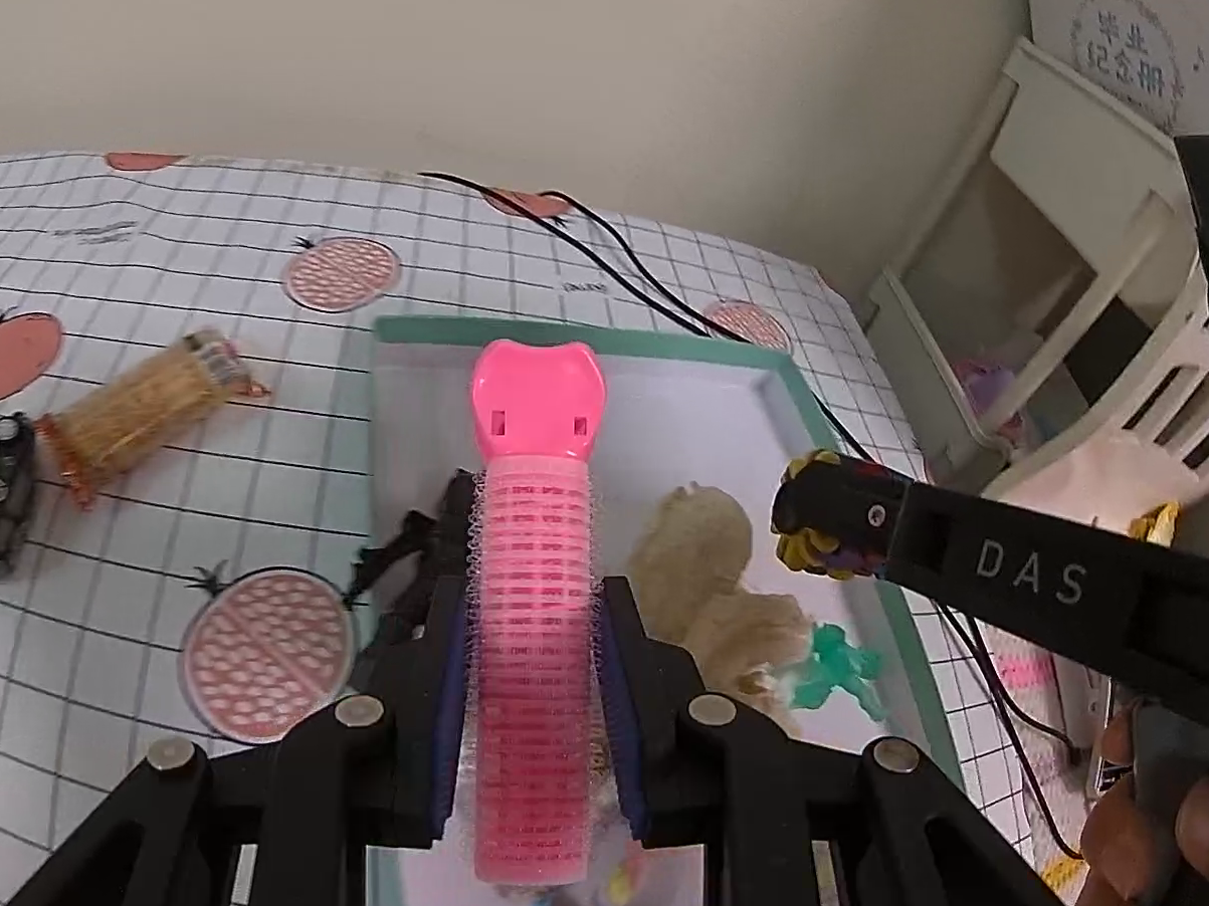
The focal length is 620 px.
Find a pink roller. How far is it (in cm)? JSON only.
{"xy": [537, 402], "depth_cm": 12.2}
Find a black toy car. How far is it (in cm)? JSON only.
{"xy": [1, 488], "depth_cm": 17.1}
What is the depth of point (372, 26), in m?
0.358
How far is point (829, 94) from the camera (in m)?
0.394
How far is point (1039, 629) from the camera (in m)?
0.064
